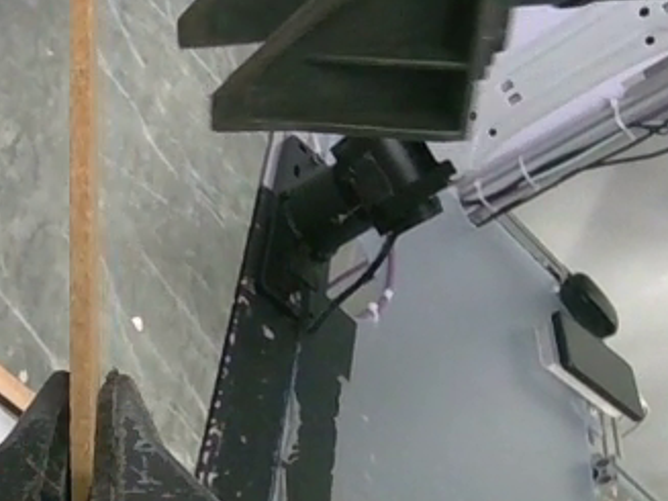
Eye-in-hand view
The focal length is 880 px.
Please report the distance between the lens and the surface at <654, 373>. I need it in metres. approximately 1.63m
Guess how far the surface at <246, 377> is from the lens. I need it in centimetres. approximately 64cm
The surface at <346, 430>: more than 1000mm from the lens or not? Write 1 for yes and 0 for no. 0
